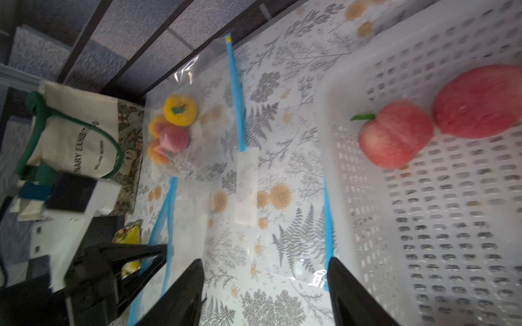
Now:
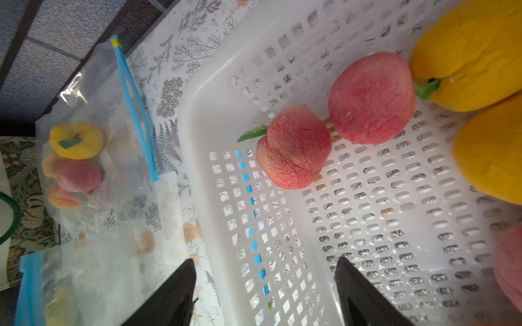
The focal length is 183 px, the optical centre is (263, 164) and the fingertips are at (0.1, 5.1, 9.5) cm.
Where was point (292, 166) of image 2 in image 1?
[400, 143]
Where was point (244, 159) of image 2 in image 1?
[349, 135]
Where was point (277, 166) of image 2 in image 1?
[385, 142]
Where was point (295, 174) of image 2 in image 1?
[400, 151]
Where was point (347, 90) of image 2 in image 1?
[464, 89]
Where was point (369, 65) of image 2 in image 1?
[488, 72]
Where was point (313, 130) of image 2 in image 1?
[424, 118]
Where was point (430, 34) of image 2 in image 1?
out of view
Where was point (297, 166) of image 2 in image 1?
[404, 143]
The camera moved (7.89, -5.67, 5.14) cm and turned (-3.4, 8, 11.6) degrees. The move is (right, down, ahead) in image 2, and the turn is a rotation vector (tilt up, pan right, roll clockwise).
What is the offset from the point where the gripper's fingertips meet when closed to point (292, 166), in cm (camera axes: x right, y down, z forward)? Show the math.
In image 1: (400, 143)
Lens distortion: small
With the camera's turn undone = (400, 143) rotated by (3.4, -8, -11.6) degrees = (358, 111)
Shift in x = 358 - 292 = 66 px
Pixels from centre = 358 - 263 = 95 px
Depth = (focal length * move right - pixels from centre * move ahead) / shift = (183 * 7.89 - 95 * 5.14) / 66 = (1443.87 - 488.3) / 66 = 955.57 / 66 = 14.5 cm
Right of the camera = (x - centre x) * depth / focal length = (292 - 263) * 14.5 / 183 = 2.3 cm
Down from the camera = (y - centre y) * depth / focal length = (166 - 164) * 14.5 / 183 = 0.2 cm
Offset = (right, down, depth) - fingertips = (2.3, 0.2, 14.5) - (0.1, 5.1, 9.5) = (2.2, -4.9, 5.0) cm
If I closed now, would that point be between the fingertips? no
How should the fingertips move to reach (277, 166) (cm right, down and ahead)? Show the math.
In image 1: (385, 142)
Lens distortion: small
With the camera's turn undone = (385, 142) rotated by (3.4, -8, -11.6) degrees = (345, 113)
Shift in x = 345 - 277 = 68 px
Pixels from centre = 345 - 263 = 82 px
Depth = (focal length * move right - pixels from centre * move ahead) / shift = (183 * 7.89 - 82 * 5.14) / 68 = (1443.87 - 421.48) / 68 = 1022.39 / 68 = 15.0 cm
Right of the camera = (x - centre x) * depth / focal length = (277 - 263) * 15.0 / 183 = 1.1 cm
Down from the camera = (y - centre y) * depth / focal length = (166 - 164) * 15.0 / 183 = 0.2 cm
Offset = (right, down, depth) - fingertips = (1.1, 0.2, 15.0) - (0.1, 5.1, 9.5) = (1.0, -4.9, 5.5) cm
If I closed now, would that point be between the fingertips? no
